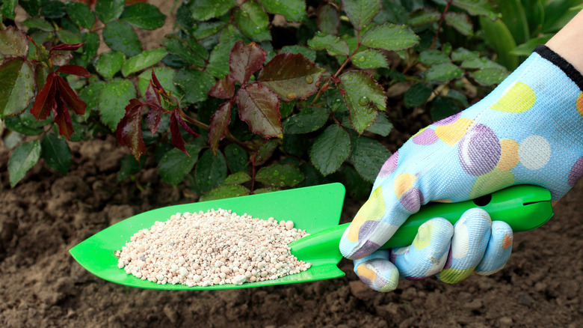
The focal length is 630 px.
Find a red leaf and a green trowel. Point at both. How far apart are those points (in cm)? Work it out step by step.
Red leaf: at (291, 76), depth ≈ 35.1 cm
Green trowel: at (309, 217), depth ≈ 40.0 cm
Difference across the image ≈ 8.3 cm
Depth difference = 40.0 - 35.1 = 4.9 cm
Total distance = sqrt(difference across the image^2 + depth difference^2) = sqrt(8.3^2 + 4.9^2) = 9.6 cm
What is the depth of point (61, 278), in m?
0.446
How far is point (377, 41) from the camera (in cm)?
37.6
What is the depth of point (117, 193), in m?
0.519
